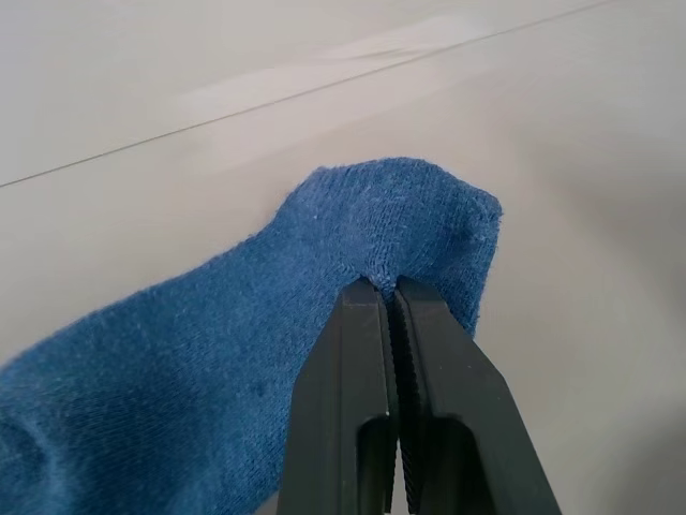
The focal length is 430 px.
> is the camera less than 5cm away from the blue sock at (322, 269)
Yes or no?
no
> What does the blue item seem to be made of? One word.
Fabric
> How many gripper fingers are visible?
There are two gripper fingers visible.
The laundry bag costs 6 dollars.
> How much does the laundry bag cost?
The laundry bag costs 6 dollars.
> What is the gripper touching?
A piece of blue fabric
